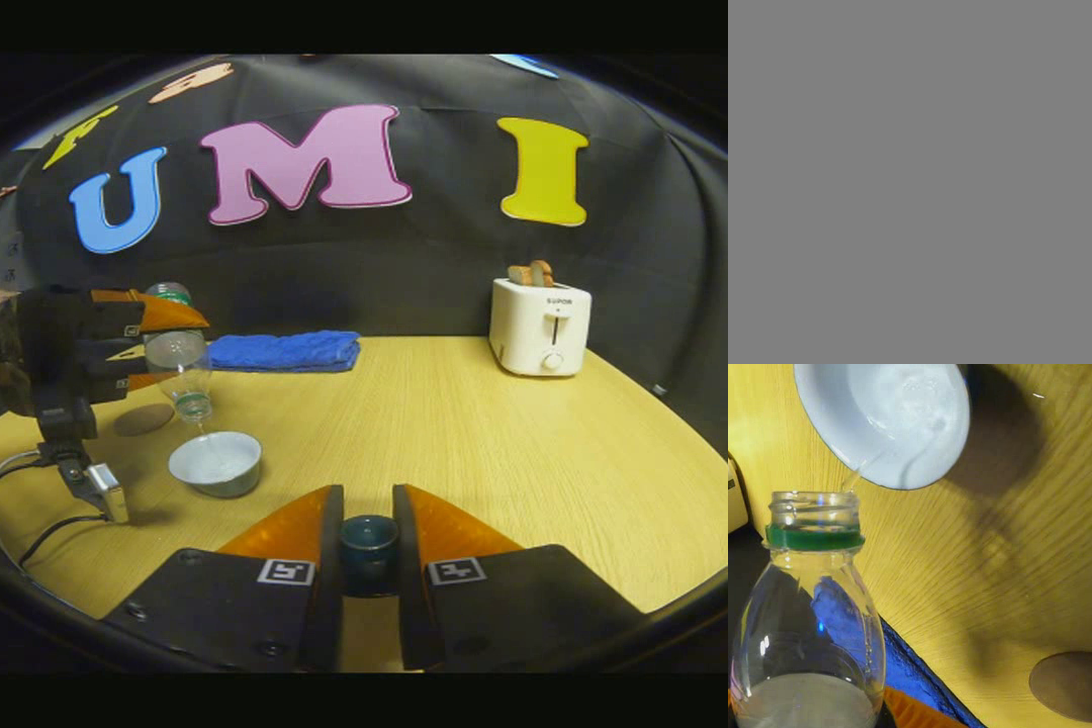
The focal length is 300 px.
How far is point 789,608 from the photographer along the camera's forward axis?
0.08 meters

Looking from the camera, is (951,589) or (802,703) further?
(951,589)

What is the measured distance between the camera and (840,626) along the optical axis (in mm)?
89

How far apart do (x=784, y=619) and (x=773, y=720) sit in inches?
1.72

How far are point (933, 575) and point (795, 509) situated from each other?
150 mm

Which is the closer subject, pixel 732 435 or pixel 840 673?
pixel 840 673

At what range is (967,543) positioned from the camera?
0.18 m

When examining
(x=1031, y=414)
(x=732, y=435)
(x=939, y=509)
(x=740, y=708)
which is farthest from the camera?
(x=732, y=435)

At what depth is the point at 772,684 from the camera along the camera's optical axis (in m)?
0.08

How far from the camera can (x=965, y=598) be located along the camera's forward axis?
8.25 inches

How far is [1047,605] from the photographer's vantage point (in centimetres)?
15.5

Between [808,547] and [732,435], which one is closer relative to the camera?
[808,547]

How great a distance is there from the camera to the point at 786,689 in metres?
0.08

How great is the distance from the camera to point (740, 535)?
1.647 ft

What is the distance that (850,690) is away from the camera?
0.289 ft

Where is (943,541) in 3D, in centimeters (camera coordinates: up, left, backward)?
(0.3, -2.3, -19.2)

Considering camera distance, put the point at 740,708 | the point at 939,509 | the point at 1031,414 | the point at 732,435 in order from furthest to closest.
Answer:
the point at 732,435 → the point at 939,509 → the point at 1031,414 → the point at 740,708

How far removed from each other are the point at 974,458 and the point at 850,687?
124 millimetres

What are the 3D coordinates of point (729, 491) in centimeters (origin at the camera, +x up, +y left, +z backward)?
(10.6, 28.2, -39.5)

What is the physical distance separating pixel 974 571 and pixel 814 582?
12.4cm

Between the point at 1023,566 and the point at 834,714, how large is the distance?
12.5 centimetres

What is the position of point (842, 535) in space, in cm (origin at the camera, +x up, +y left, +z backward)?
(0.4, 2.1, -9.0)

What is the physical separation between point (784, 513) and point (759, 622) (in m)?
0.04
